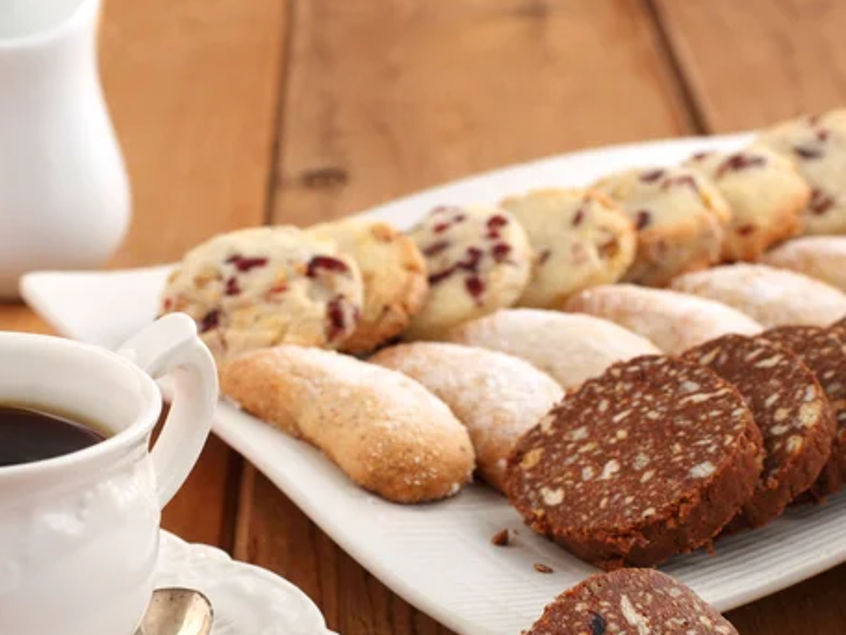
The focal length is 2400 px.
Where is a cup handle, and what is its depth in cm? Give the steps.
Pixel: (186, 400)
Endpoints: (167, 502), (173, 314)
Span in the image = √((173 − 167)² + (502 − 314)²) = 188 px
Physical span ≈ 4.0 cm
Depth = focal length × physical span ÷ span in the image = 2400 × 4.0 ÷ 188 = 51.1 cm
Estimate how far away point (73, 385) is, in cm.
49.8
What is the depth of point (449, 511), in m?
0.62
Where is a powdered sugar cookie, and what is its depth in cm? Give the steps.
Pixel: (357, 418)
Endpoints: (232, 361), (470, 472)
Span in the image = √((470 − 232)² + (472 − 361)²) = 263 px
Physical span ≈ 7.0 cm
Depth = focal length × physical span ÷ span in the image = 2400 × 7.0 ÷ 263 = 63.9 cm
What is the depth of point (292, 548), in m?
0.62
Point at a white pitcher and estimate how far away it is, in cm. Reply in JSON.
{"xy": [8, 132], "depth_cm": 77.0}
